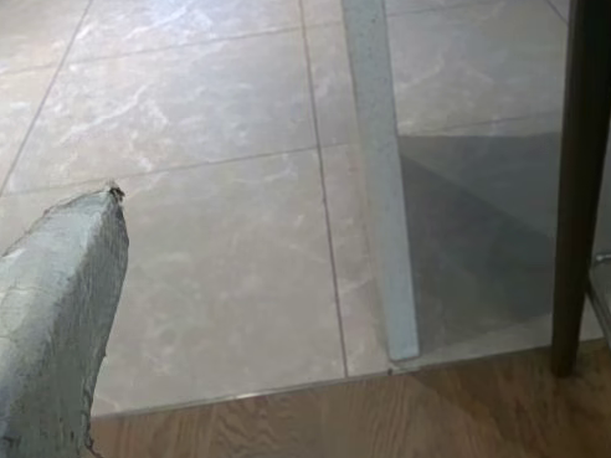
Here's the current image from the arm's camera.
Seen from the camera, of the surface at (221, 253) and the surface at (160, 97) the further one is the surface at (160, 97).
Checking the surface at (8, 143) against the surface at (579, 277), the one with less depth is the surface at (579, 277).
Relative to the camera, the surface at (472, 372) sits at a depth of 101 centimetres.
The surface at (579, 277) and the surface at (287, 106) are 90 centimetres apart.
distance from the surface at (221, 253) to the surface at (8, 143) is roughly 67 centimetres
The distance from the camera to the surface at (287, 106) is 168 centimetres.
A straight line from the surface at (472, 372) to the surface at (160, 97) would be 105 centimetres long.
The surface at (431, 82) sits 167 centimetres from the camera.
